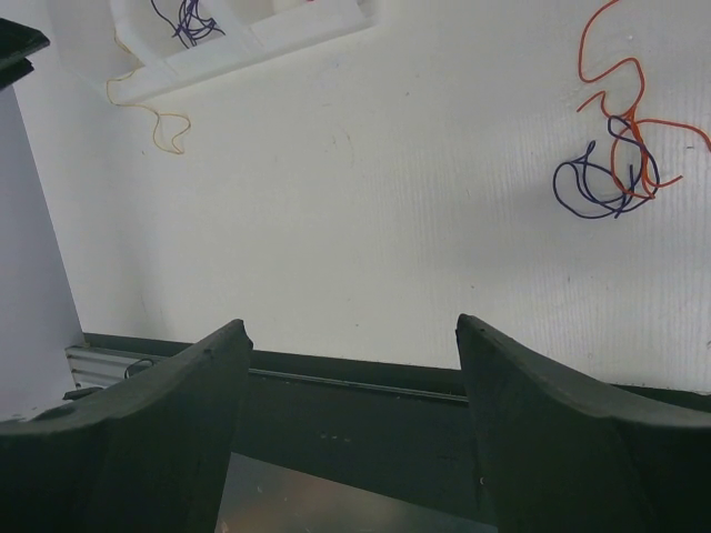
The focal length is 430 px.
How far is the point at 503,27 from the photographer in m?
0.326

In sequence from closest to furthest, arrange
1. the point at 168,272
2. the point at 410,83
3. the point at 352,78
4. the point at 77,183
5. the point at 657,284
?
1. the point at 657,284
2. the point at 410,83
3. the point at 352,78
4. the point at 168,272
5. the point at 77,183

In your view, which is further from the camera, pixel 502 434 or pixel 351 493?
pixel 351 493

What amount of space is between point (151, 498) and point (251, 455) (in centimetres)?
57.9

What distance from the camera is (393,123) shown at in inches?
15.28

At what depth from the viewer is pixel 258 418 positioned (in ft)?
1.894

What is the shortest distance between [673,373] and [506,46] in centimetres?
28.0

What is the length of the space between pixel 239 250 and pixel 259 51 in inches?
8.78

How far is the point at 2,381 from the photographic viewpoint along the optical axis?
74.1 cm

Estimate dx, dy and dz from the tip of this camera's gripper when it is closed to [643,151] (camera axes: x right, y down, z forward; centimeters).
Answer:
(19.8, -10.0, 14.4)

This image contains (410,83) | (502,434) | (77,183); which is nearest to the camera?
(502,434)

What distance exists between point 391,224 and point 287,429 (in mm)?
308

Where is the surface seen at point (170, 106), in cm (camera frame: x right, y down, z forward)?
(-22.7, -20.3, 52.4)

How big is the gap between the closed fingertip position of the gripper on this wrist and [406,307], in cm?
28.4

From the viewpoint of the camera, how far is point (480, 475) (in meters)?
0.426

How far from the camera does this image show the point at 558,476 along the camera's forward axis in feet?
0.254

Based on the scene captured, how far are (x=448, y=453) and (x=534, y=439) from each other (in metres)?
0.386

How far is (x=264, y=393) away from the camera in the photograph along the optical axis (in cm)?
55.9

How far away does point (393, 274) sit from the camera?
42.7cm

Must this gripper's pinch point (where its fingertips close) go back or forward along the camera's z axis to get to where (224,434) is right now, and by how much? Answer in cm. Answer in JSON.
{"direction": "back", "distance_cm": 2.8}

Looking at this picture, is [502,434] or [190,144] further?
[190,144]

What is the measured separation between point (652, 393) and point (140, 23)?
0.569m

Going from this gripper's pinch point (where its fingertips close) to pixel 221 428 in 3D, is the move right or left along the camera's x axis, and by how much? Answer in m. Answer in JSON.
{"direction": "left", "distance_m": 0.036}

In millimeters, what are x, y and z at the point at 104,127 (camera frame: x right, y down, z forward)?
(-352, -203, 599)

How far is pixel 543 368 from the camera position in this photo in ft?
0.315

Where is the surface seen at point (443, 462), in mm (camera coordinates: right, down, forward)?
(90, 196, 445)

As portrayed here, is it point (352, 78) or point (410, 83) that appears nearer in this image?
point (410, 83)
